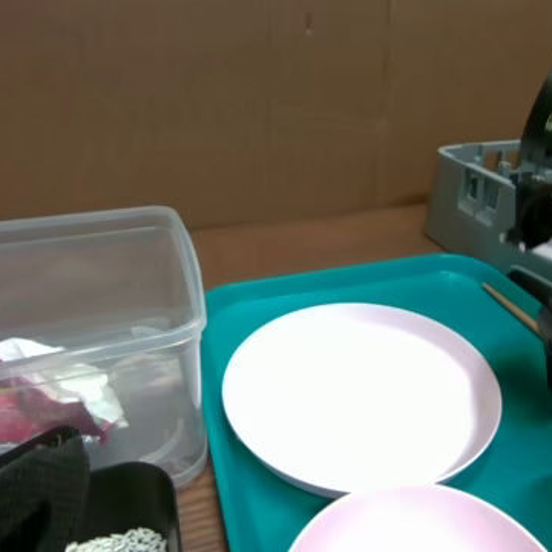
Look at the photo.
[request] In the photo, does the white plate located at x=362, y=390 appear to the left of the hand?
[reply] No
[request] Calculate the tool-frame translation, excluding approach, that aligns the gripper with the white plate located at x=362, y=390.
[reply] Right 0.025m; down 0.158m
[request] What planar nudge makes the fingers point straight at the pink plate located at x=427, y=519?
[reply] Right 0.047m; down 0.133m
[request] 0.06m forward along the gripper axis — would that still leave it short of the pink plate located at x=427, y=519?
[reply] Yes
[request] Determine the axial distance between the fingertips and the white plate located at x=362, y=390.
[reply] 0.215m
